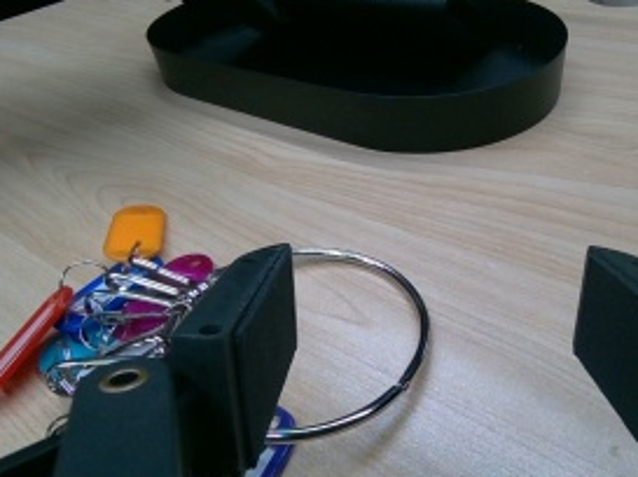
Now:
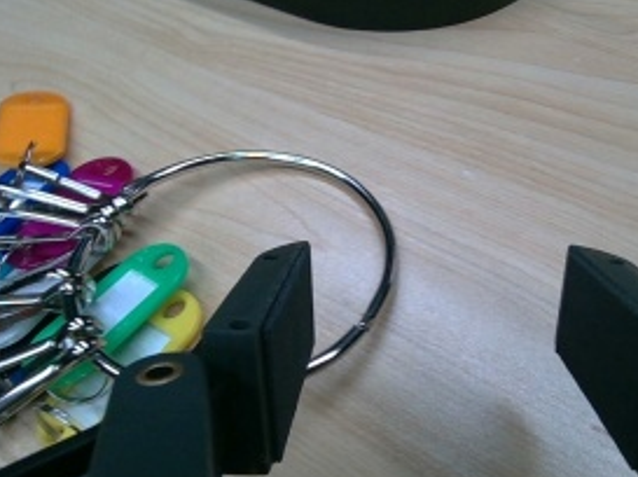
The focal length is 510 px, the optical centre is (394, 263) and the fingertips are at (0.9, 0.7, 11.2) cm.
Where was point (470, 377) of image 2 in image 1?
[494, 434]
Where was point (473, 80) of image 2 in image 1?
[496, 190]
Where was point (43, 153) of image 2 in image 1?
[144, 250]
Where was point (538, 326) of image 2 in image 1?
[555, 391]
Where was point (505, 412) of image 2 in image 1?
[526, 464]
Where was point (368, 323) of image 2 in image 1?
[403, 385]
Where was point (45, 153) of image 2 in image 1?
[146, 250]
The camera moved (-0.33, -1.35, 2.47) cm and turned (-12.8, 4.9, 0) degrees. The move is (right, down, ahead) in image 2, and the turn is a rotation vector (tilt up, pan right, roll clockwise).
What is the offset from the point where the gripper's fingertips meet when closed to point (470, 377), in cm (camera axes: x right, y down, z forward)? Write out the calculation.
Match in image 1: (494, 434)
Lens distortion: small
With the camera's turn undone = (494, 434) rotated by (12.8, -4.9, 0) degrees = (446, 313)
Disparity in y = 313 - 377 = -64 px
Pixels from centre = 313 - 263 = 50 px
Depth = (focal length · move down - pixels from centre · move ahead) / disparity = (510 · (-1.35) - 50 · 2.47) / (-64) = (-688.5 - 123.5) / (-64) = -812 / (-64) = 12.7 cm
Right of the camera = (x - centre x) · depth / focal length = (470 - 394) · 12.7 / 510 = 1.9 cm
Down from the camera = (y - centre y) · depth / focal length = (377 - 263) · 12.7 / 510 = 2.8 cm
From the fingertips = (right, down, depth) - fingertips = (1.9, 2.8, 12.7) - (0.9, 0.7, 11.2) = (1.0, 2.1, 1.5) cm
Would the fingertips close on that exact spot? no
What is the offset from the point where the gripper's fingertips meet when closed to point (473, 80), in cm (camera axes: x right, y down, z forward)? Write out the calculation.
Match in image 1: (496, 190)
Lens distortion: small
With the camera's turn undone = (496, 190) rotated by (12.8, -4.9, 0) degrees = (456, 70)
Disparity in x = 456 - 473 = -17 px
Pixels from centre = 456 - 394 = 62 px
Depth = (focal length · move right - pixels from centre · move ahead) / disparity = (510 · (-0.33) - 62 · 2.47) / (-17) = (-168.3 - 153.14) / (-17) = -321.44 / (-17) = 18.9 cm
Right of the camera = (x - centre x) · depth / focal length = (473 - 394) · 18.9 / 510 = 2.9 cm
Down from the camera = (y - centre y) · depth / focal length = (80 - 263) · 18.9 / 510 = -6.8 cm
From the fingertips = (right, down, depth) - fingertips = (2.9, -6.8, 18.9) - (0.9, 0.7, 11.2) = (2.0, -7.5, 7.7) cm
Would the fingertips close on that exact spot? no
